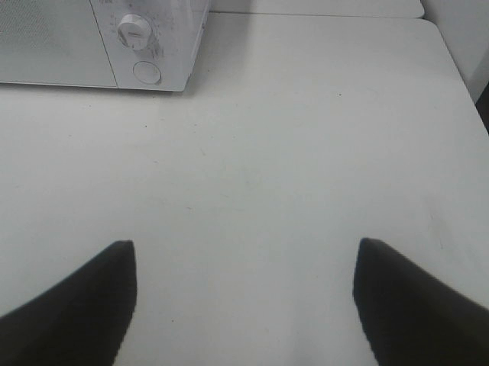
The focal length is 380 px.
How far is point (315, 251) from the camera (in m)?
0.388
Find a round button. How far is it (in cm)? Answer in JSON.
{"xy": [148, 74], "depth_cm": 50.5}
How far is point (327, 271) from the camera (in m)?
0.374
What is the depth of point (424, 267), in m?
0.377
